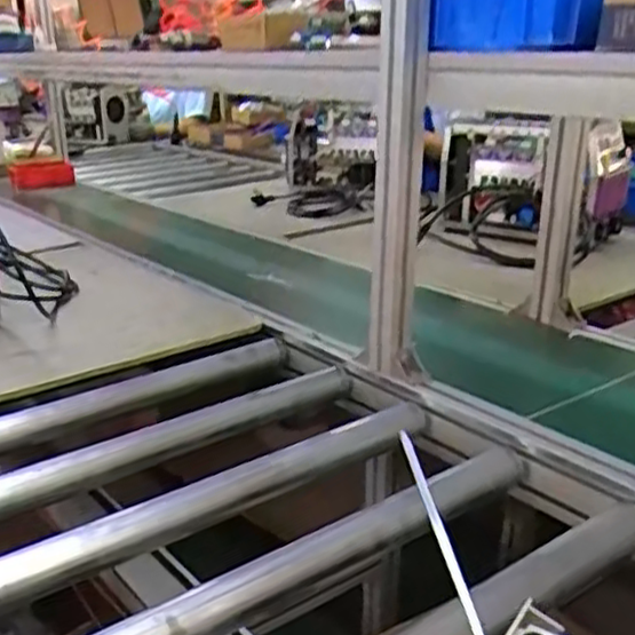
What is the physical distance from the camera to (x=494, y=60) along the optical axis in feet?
3.038

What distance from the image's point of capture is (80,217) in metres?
2.428

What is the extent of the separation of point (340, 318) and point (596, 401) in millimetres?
724

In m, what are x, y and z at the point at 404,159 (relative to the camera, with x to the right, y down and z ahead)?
(0.103, -0.189, 0.986)

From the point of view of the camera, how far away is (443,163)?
186.0 centimetres

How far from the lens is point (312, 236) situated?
77.34 inches

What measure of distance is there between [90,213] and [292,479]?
171.8 centimetres

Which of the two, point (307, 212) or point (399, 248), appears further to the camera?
point (307, 212)

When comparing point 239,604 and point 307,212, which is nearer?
point 239,604

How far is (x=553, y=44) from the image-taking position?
0.868 metres

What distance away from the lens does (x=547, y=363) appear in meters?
1.348

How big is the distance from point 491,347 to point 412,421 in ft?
1.487

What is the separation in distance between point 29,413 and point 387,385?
19.11 inches

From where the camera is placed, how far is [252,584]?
68.8 cm

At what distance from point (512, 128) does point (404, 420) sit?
967 millimetres

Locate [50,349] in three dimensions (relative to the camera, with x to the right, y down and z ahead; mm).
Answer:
(-447, 53, 1293)

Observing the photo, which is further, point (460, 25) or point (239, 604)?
point (460, 25)

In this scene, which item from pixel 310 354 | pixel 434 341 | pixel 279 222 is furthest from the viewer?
pixel 279 222

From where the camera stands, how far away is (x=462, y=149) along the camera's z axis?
6.004ft

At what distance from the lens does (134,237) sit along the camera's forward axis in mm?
2270

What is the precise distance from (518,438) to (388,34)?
1.630 ft

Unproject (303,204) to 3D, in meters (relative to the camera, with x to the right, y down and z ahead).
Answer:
(-0.038, -0.295, 2.109)

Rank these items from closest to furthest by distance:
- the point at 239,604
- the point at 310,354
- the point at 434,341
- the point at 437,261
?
the point at 239,604 → the point at 310,354 → the point at 434,341 → the point at 437,261
